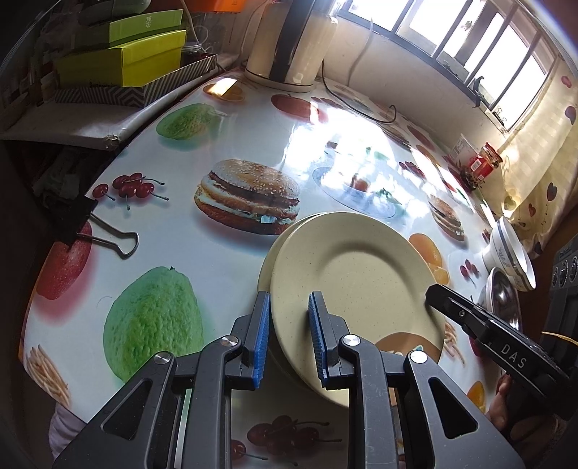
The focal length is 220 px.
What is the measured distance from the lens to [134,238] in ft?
0.469

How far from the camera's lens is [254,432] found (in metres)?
0.102

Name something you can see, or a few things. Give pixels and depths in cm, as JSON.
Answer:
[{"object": "top plate", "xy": [356, 274], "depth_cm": 14.9}]

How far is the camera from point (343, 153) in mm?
273

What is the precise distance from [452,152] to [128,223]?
721 millimetres

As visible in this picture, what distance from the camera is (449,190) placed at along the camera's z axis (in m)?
0.349

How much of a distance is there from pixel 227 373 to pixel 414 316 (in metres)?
0.144

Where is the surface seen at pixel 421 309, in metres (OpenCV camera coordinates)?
(0.106, 0.053, 0.147)

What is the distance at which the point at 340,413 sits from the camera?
121mm

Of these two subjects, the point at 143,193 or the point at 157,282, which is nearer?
the point at 157,282

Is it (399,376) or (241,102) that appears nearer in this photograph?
(399,376)

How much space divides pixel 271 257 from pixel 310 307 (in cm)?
4.1

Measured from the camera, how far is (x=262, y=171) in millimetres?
212

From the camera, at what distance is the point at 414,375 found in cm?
5.4

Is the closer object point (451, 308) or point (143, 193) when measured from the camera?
point (451, 308)

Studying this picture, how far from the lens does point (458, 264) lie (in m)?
0.241

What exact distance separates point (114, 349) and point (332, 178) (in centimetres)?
25.8

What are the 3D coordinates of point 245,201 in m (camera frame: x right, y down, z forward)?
(-0.037, -0.036, 0.189)
